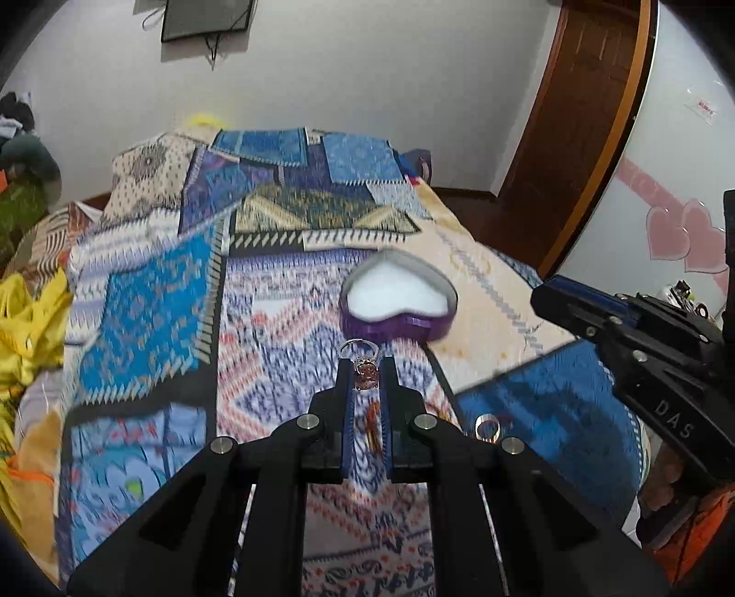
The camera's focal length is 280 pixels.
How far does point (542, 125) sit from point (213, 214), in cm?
208.3 cm
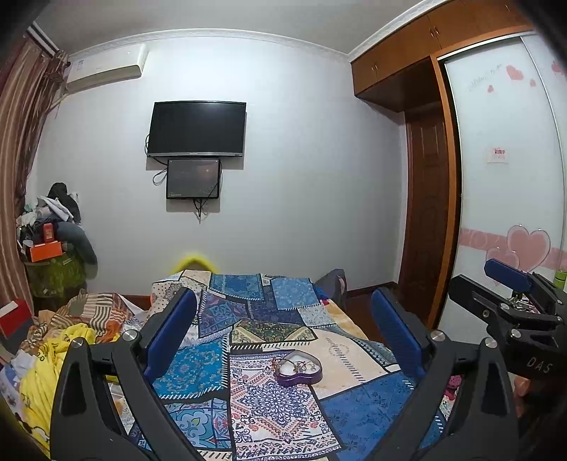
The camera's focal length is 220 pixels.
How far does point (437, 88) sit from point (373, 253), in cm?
172.7 cm
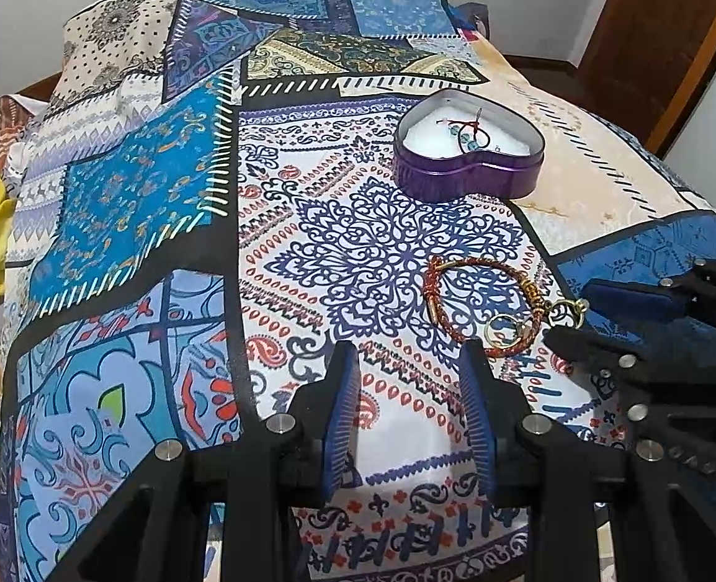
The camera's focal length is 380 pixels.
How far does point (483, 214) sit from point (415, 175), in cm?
4.8 cm
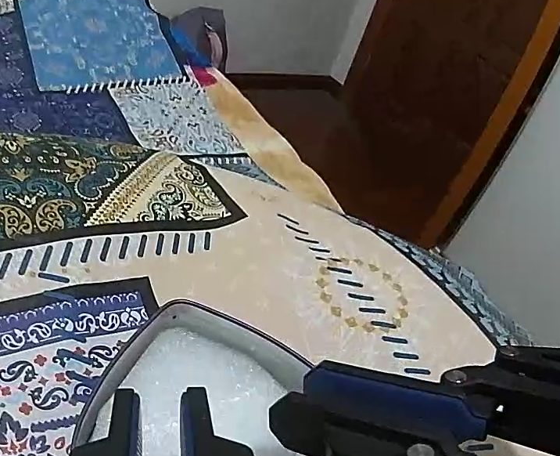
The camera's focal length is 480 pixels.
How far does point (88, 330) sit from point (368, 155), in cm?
188.4 cm
